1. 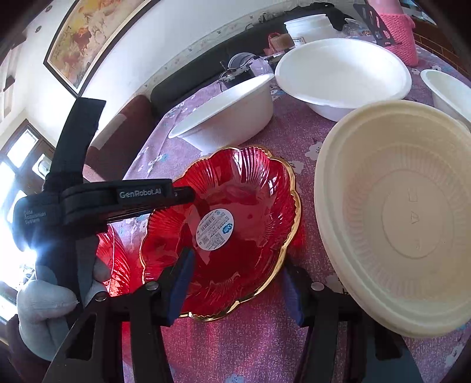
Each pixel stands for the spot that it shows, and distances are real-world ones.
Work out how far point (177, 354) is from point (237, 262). 4.2 inches
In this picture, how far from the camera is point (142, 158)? 16.8 inches
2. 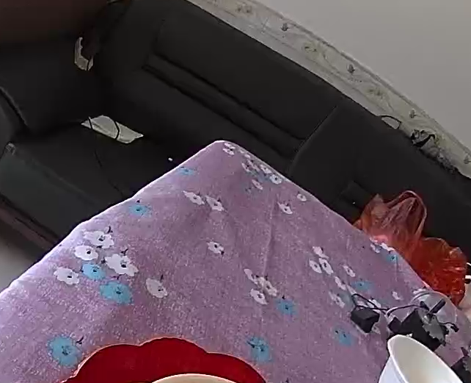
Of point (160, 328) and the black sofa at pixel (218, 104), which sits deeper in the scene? the black sofa at pixel (218, 104)
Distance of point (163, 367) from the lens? 10.1 inches
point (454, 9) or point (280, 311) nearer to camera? point (280, 311)
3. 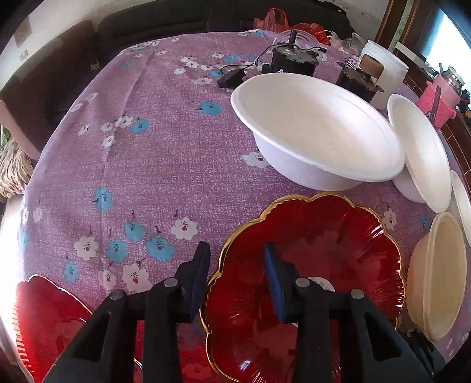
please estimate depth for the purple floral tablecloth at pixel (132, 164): 6.3 inches
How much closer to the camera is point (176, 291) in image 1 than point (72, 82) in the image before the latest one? 50.3 inches
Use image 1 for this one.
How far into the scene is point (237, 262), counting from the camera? 5.0 inches
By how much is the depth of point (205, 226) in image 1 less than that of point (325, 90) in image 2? 57.4 inches
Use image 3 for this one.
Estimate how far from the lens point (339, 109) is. 6.5 inches
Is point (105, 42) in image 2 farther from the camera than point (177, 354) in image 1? yes
